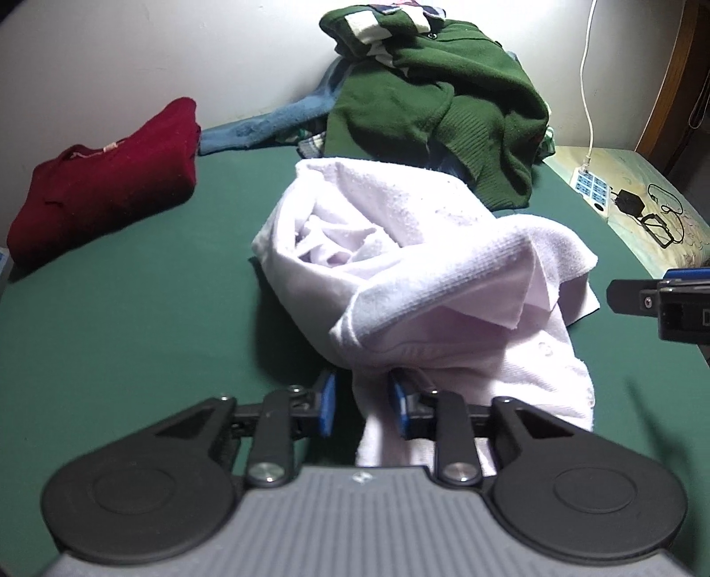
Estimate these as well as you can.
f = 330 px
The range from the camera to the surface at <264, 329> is 22.8 cm.
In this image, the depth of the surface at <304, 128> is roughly 36.9 cm.
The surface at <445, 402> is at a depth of 9.5 cm.
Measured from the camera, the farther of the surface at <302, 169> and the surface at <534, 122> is the surface at <534, 122>.
